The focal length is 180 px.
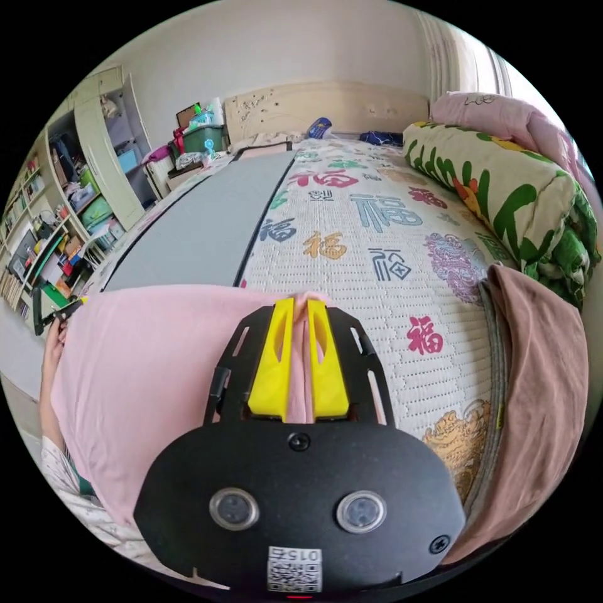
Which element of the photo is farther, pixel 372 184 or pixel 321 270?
pixel 372 184

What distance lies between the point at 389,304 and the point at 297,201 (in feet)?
1.344

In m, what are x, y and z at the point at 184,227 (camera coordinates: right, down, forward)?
(-0.363, -0.245, 0.461)

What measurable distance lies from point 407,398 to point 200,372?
27.4 centimetres

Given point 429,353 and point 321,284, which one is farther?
point 321,284

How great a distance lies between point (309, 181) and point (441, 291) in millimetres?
578

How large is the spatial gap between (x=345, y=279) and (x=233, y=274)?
19.9cm

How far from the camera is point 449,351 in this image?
0.647 ft

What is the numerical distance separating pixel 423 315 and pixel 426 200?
52.2 cm

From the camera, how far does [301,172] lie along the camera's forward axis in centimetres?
67.0

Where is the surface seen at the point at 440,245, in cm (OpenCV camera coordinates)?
(33.5, -14.1, 32.4)

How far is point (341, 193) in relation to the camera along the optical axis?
0.491m

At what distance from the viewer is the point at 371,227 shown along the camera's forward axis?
1.231 ft

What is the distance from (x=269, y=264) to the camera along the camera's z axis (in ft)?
1.100

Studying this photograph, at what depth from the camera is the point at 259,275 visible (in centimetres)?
32.2

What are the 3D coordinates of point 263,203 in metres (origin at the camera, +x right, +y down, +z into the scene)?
(-0.110, -0.313, 0.486)

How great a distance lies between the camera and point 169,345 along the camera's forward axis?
0.758 ft

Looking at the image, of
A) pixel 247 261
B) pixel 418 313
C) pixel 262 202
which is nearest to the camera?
pixel 418 313

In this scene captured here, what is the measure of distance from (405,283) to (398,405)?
7.83 inches

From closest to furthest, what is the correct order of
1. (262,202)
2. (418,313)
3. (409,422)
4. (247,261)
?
(409,422) < (418,313) < (247,261) < (262,202)

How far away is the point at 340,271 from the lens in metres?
0.308

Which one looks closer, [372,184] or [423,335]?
[423,335]

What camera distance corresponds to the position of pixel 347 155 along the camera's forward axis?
2.864 ft
